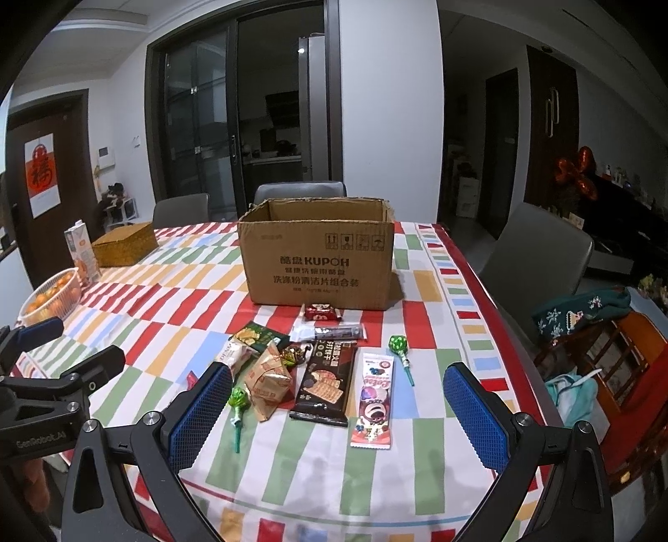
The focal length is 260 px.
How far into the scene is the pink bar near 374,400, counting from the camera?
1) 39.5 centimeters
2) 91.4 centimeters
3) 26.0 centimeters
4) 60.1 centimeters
3
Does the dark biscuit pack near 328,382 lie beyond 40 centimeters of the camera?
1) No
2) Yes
1
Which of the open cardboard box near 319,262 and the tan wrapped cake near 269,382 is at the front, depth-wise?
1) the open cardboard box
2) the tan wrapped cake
2
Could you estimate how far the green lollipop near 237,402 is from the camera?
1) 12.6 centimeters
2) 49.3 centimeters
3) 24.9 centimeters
3
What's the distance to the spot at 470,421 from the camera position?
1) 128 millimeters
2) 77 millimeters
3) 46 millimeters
2
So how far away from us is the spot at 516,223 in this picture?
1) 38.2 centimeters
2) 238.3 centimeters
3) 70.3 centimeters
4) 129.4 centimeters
3
